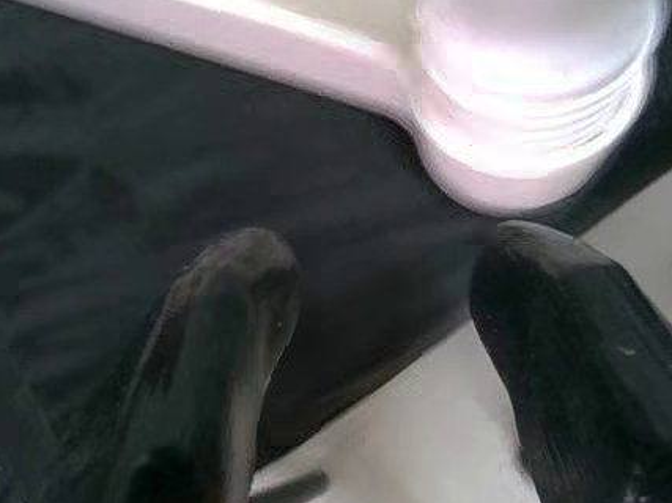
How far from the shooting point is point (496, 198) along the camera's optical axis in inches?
7.51

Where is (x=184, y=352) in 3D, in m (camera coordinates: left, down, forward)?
(0.016, 0.010, 0.066)

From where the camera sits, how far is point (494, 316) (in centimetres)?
9.2

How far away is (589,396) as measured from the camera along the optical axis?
0.218 feet

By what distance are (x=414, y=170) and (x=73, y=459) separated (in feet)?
0.48

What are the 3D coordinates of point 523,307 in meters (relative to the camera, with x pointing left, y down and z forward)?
(-0.023, 0.007, 0.081)

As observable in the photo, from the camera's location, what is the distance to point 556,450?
2.90 inches

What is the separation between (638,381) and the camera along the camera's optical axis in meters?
0.06

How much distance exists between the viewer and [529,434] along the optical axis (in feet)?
0.27

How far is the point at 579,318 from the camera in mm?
70

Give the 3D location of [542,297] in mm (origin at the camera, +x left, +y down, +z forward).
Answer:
(-24, 5, 76)

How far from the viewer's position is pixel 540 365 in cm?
7.7

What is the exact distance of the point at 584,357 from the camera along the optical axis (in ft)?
0.22
